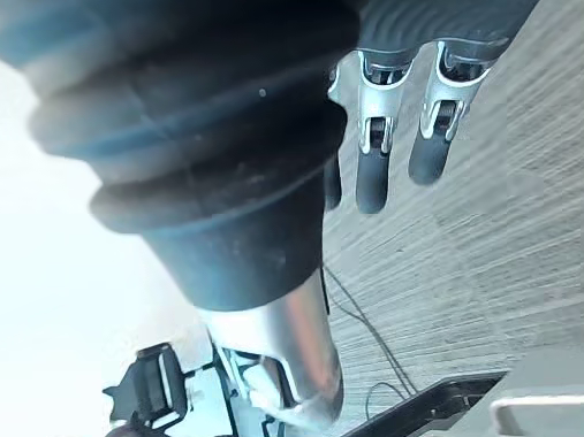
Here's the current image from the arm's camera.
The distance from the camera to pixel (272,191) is 66 mm.
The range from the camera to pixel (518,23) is 100 mm.
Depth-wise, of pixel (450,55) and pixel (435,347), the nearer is pixel (450,55).
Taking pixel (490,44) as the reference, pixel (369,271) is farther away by 898 mm.
